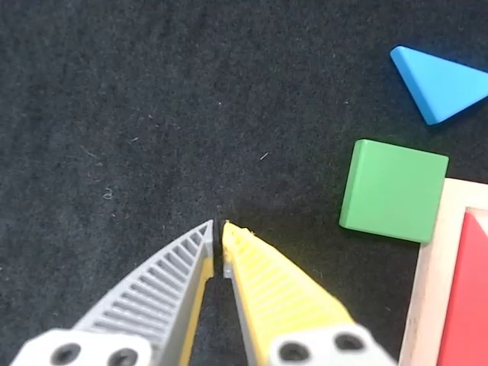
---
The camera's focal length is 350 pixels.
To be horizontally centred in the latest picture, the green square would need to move left.
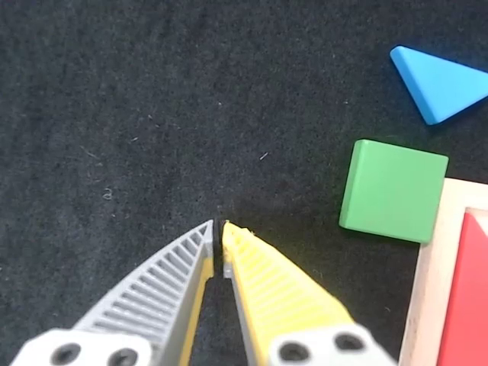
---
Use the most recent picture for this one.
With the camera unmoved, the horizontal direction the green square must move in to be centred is left.
